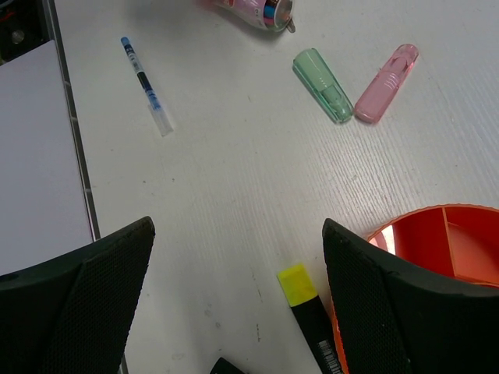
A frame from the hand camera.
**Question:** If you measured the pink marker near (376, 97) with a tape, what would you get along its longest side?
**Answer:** 3.5 inches.

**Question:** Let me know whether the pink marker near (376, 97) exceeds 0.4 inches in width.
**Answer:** Yes.

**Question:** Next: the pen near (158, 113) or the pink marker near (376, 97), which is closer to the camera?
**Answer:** The pink marker.

